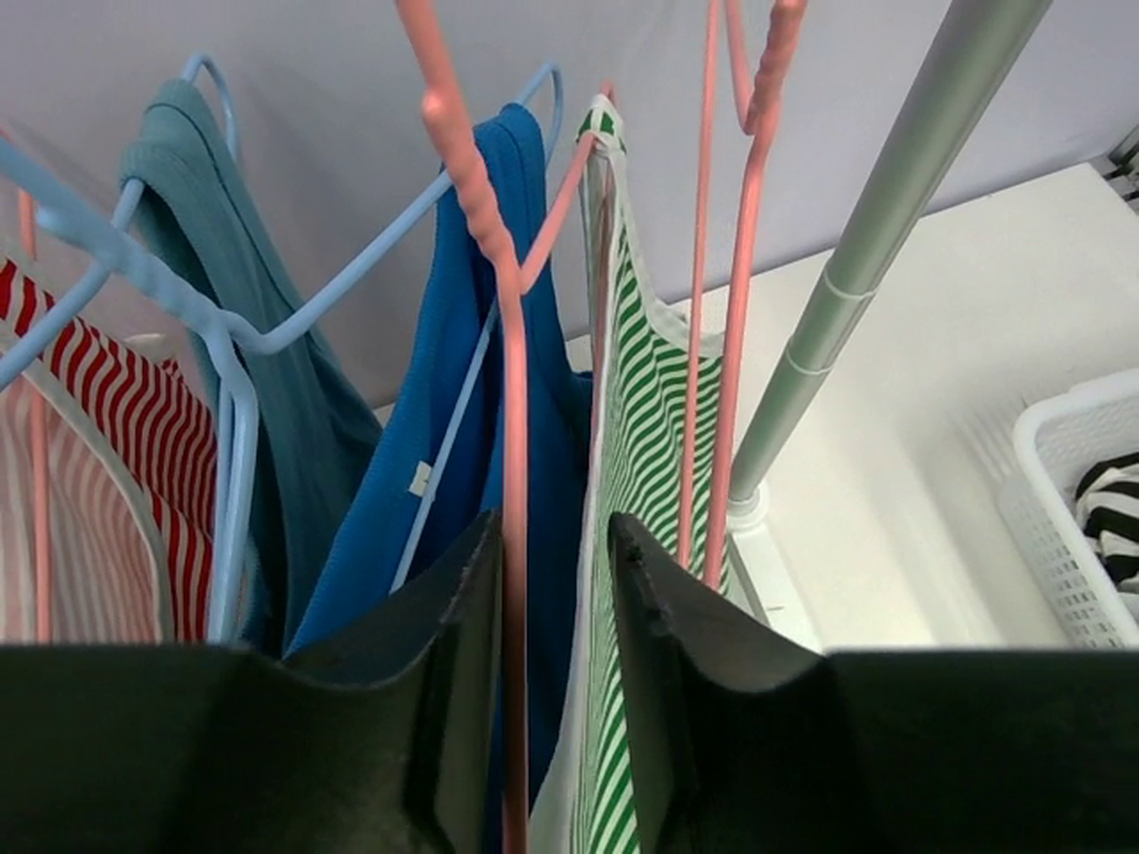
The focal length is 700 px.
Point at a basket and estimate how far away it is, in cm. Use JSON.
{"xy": [1081, 427], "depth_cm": 49.9}
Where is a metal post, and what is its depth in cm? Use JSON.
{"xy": [983, 36], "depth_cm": 16.0}
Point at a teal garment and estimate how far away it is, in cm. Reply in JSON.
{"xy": [200, 221], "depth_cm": 22.7}
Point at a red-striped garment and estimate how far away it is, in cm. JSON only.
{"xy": [139, 401], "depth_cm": 30.1}
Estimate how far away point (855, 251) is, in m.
0.24
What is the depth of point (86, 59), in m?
0.27
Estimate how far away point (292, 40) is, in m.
0.30
